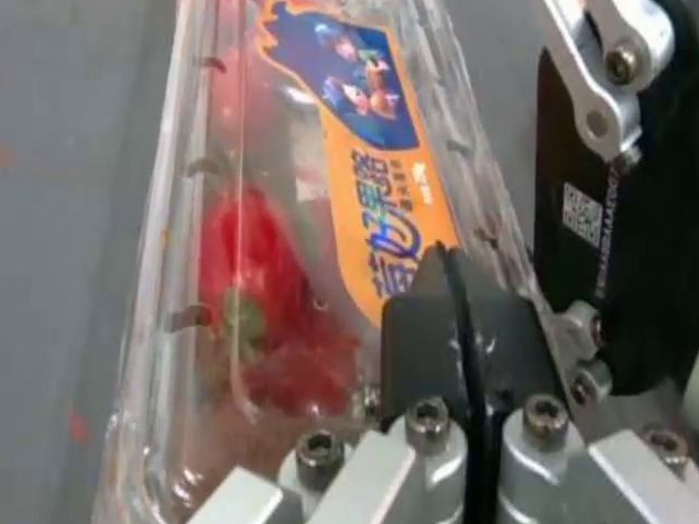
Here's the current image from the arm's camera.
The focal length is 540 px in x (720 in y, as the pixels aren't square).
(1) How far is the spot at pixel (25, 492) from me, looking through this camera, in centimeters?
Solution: Approx. 11.3 cm
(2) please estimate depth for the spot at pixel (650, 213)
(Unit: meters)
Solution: Approx. 0.095 m
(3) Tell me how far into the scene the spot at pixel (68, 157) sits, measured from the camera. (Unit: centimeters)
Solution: Approx. 15.9 cm
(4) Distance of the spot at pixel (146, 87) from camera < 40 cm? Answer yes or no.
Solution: Yes
